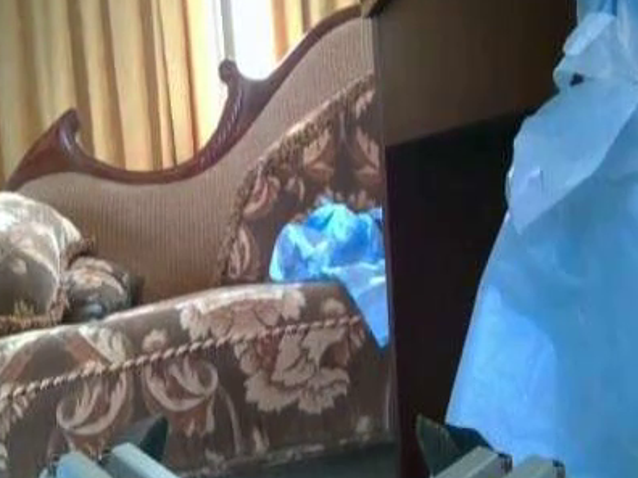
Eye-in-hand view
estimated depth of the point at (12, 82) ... 7.6 feet
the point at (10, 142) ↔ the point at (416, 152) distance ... 7.7 feet
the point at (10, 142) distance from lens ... 7.7 feet
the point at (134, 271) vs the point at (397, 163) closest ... the point at (397, 163)
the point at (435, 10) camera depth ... 1.6 feet
